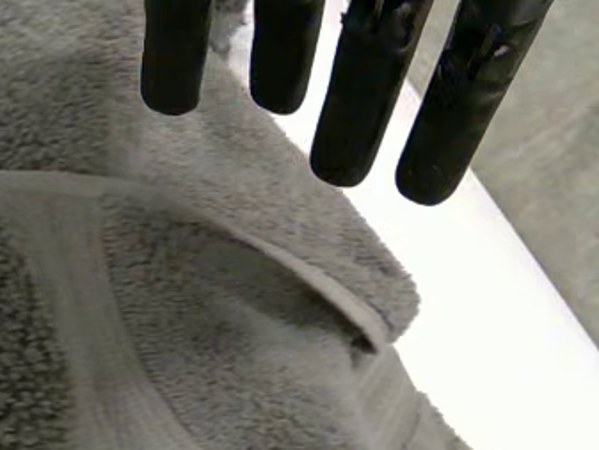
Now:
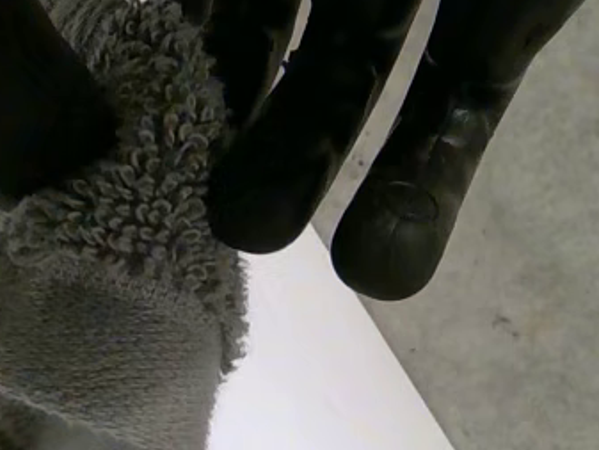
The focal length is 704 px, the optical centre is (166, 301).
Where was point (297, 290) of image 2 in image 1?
out of view
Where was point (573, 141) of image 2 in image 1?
out of view
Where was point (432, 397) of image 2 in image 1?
out of view
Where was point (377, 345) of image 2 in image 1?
out of view
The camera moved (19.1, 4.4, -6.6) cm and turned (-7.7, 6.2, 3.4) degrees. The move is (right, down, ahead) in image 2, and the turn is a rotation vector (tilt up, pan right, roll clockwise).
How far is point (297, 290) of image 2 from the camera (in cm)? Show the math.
Match in image 1: out of view, so can't triangulate
Estimated depth ≈ 65.1 cm
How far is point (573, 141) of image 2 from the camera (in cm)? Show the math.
Match in image 1: out of view, so can't triangulate
Estimated depth ≈ 59.5 cm
